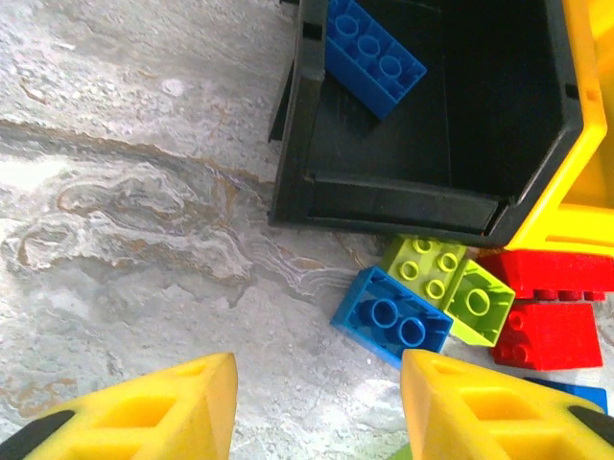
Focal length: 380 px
Which vertical direction in the image leads the gripper toward the blue brick at (369, 62)? Answer: up
Looking through the camera, how would the blue brick at (369, 62) have to move, left/right, up/down and forward/back, to end up at the blue lego at (380, 313)? (Unit: inches) Positive means right and up and forward. Answer: (0.0, -5.1, -1.0)
